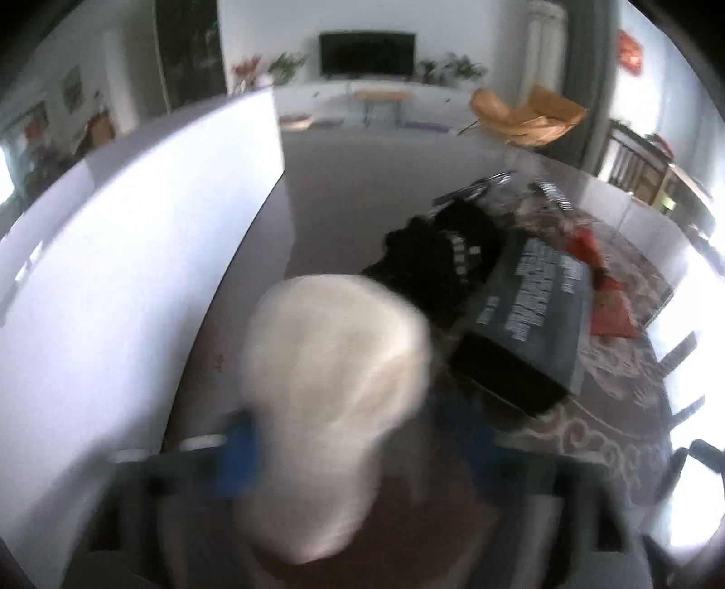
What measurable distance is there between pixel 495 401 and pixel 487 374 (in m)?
0.016

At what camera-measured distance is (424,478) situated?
10.5cm

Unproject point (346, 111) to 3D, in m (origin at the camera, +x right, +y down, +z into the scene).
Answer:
(-0.070, -1.940, 2.210)

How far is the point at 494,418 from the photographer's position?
11.6 cm

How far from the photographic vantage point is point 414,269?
15.6cm

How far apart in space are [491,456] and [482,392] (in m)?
0.066

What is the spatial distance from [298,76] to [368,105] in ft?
2.600

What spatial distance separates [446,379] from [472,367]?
15mm

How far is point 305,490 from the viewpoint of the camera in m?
0.082

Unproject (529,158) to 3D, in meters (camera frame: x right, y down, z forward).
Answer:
(0.285, -0.250, 0.338)

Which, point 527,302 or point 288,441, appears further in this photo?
point 527,302

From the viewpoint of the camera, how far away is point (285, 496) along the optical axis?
3.20 inches

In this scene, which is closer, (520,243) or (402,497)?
(402,497)

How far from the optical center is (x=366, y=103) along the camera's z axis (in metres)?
2.128

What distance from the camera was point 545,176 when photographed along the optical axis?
0.291 metres

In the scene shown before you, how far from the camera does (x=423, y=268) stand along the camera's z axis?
15.3 centimetres

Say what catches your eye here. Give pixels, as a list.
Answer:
- white box [136, 254]

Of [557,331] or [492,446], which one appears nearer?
[492,446]
